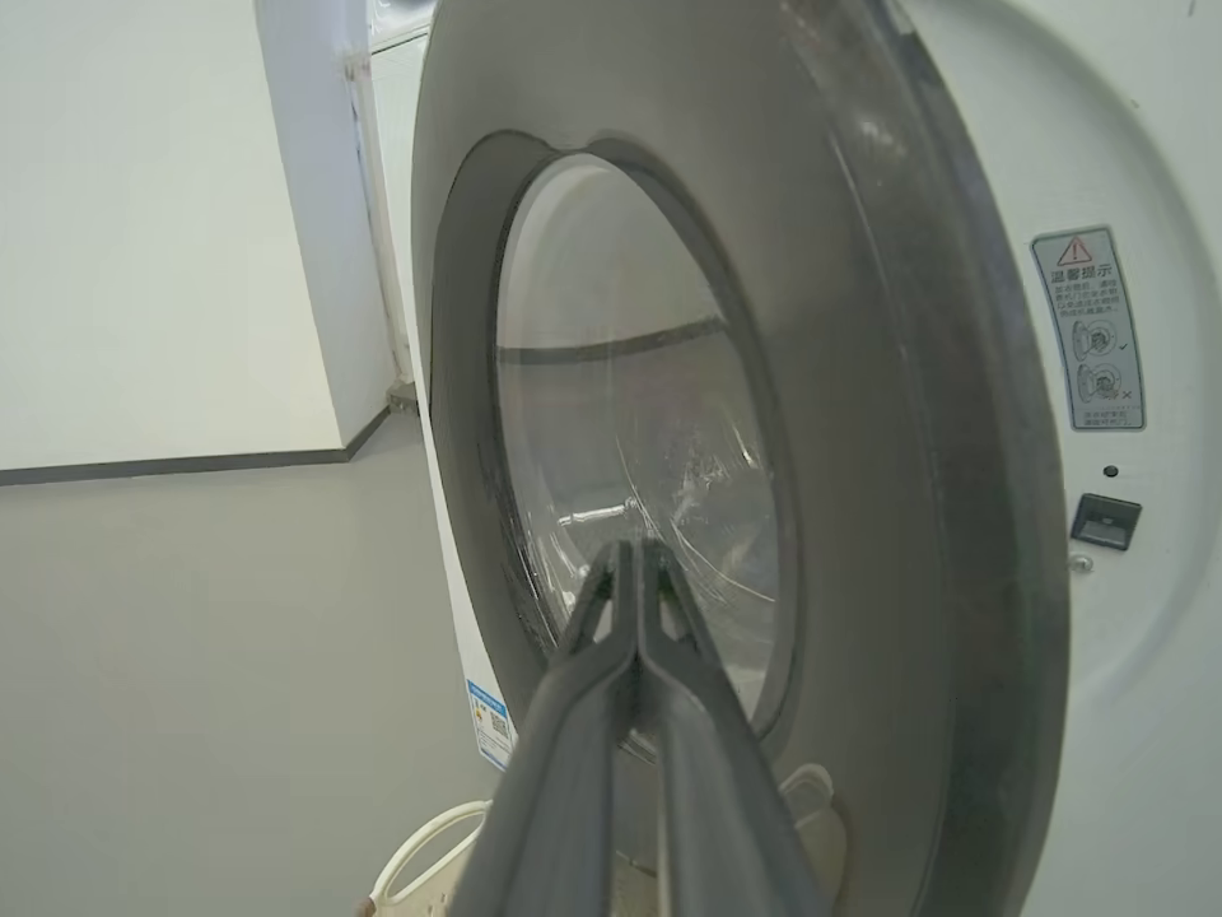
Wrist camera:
- Before I go further, how long is the grey warning label? Tell me briefly.
- A ruler laid along the grey warning label would read about 78 mm.
